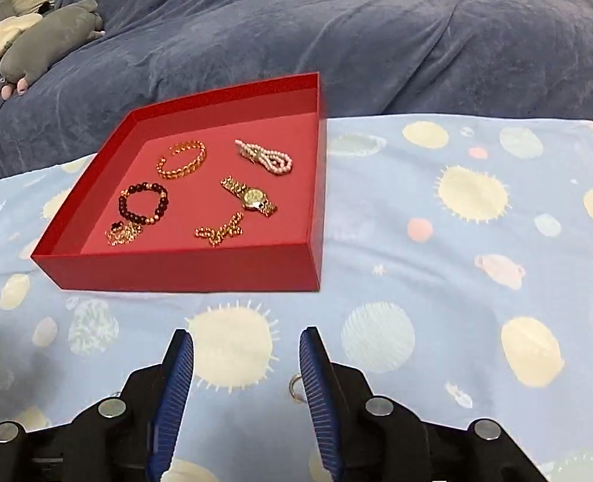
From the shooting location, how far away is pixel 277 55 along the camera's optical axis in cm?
72.2

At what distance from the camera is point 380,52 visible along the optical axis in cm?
68.4

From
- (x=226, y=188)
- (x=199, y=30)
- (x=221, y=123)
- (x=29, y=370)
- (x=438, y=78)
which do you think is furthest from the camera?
(x=199, y=30)

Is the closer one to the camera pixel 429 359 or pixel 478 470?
pixel 478 470

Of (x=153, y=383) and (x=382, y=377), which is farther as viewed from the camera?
(x=382, y=377)

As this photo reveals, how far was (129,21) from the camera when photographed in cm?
103.8

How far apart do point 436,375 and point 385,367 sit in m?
0.032

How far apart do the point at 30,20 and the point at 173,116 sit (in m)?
1.232

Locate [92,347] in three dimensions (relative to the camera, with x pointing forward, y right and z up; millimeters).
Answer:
(244, -155, -83)

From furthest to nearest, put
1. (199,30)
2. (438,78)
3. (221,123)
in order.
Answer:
(199,30)
(438,78)
(221,123)

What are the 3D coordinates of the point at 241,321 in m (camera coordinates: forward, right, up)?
(0.241, -0.036, -0.054)

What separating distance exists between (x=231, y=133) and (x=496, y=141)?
0.288 meters

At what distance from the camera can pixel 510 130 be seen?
327 millimetres

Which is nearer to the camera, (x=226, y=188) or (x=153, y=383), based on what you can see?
(x=153, y=383)

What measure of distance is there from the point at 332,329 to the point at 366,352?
0.091 feet

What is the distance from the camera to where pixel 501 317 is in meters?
0.206

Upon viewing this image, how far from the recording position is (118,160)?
1.260 feet

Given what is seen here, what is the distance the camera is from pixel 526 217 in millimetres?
256

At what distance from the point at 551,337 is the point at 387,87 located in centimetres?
65.1

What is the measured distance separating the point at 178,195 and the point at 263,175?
8.6 centimetres

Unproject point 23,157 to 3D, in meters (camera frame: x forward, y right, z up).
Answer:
(0.948, -0.888, 0.281)

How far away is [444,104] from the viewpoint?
71.2cm

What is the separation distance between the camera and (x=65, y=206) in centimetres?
30.1
